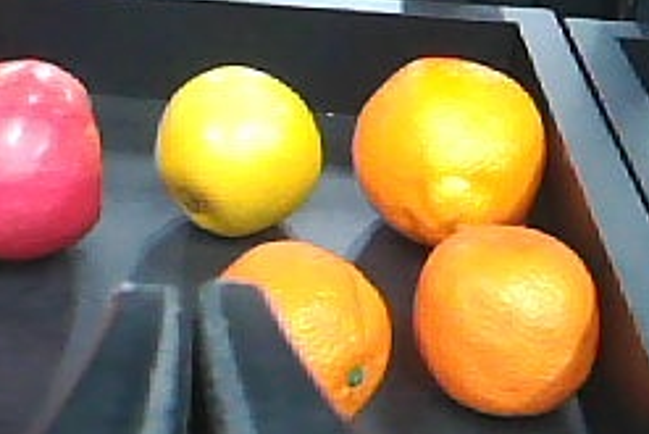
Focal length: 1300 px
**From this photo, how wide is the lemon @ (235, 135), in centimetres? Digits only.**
8.2

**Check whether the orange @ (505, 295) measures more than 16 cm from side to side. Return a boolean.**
false

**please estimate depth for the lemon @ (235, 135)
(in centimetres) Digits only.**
61.7

